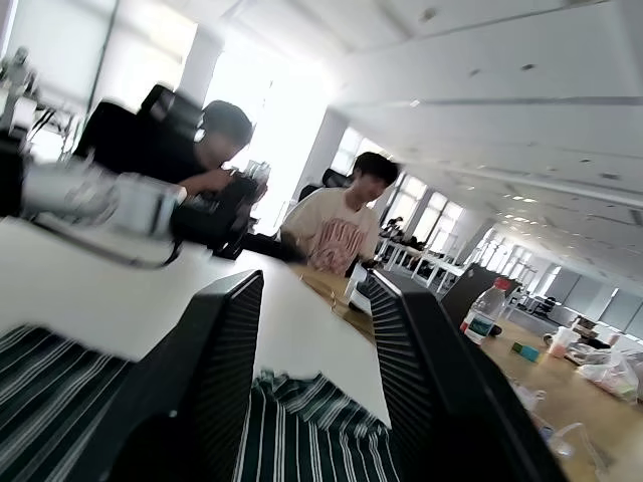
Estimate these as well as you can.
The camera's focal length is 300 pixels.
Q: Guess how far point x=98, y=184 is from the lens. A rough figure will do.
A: 28 centimeters.
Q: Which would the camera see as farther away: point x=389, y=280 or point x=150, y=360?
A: Point x=389, y=280.
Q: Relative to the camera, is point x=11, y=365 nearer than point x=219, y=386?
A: No.
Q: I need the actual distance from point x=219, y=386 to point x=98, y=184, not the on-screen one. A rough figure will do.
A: 30 centimeters.
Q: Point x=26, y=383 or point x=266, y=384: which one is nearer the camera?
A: Point x=26, y=383.
